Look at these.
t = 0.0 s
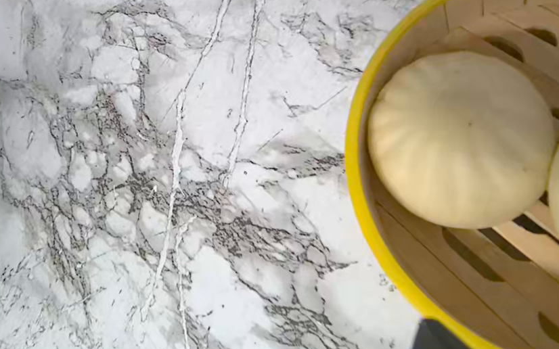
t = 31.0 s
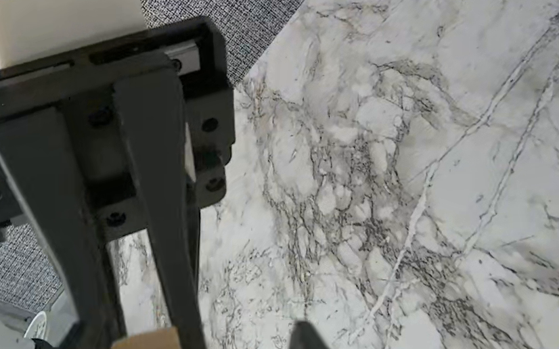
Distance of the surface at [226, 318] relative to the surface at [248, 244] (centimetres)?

7.7 cm

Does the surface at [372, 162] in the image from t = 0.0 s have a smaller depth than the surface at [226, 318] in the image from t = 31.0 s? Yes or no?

yes

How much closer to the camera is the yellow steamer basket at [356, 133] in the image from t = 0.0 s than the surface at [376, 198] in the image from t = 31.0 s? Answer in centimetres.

21.7 cm

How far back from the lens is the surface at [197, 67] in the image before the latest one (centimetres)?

34.6 cm

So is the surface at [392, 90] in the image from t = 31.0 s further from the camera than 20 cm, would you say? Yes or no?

yes

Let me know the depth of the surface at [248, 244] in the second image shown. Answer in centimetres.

54.4 cm

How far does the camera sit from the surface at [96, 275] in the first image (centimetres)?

34.6 cm

